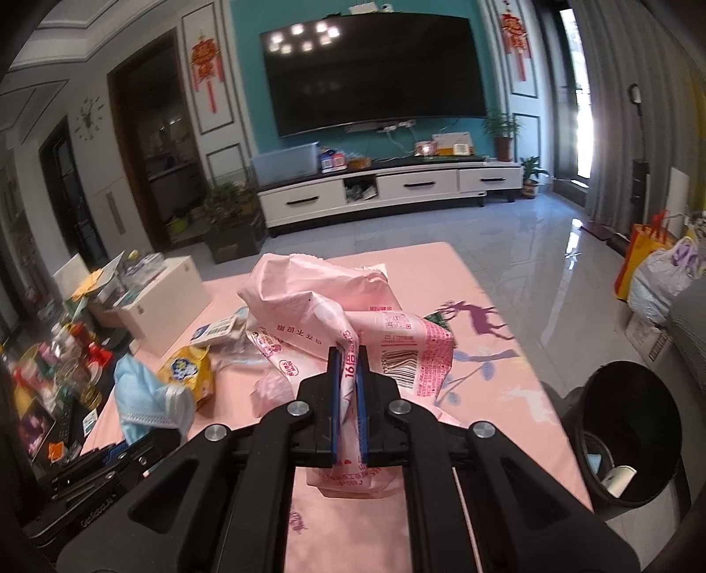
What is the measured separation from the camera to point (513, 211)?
5.778ft

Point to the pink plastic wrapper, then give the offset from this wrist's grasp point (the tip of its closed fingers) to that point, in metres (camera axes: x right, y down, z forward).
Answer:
(354, 317), offset (0.001, -0.023, -0.010)

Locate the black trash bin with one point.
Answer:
[626, 432]

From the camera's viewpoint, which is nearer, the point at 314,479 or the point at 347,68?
the point at 314,479

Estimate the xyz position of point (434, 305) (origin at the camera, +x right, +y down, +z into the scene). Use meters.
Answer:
(0.139, 0.031, 0.435)

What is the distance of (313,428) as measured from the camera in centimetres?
7.2

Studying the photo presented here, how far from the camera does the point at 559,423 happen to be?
215 millimetres

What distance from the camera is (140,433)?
0.393 ft

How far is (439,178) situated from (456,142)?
1.486 ft

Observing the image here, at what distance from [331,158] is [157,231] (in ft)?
7.048

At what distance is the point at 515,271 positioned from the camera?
1160 millimetres

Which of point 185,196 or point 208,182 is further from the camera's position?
point 185,196

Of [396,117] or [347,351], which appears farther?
[396,117]

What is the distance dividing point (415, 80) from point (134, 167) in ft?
9.174

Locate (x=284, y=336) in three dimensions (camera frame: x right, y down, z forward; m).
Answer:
(-0.034, 0.026, 0.135)

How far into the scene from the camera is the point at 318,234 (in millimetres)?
1902

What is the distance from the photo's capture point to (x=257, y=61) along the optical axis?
4.869ft

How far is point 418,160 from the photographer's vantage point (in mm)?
1813

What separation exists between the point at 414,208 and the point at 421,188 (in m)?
0.163
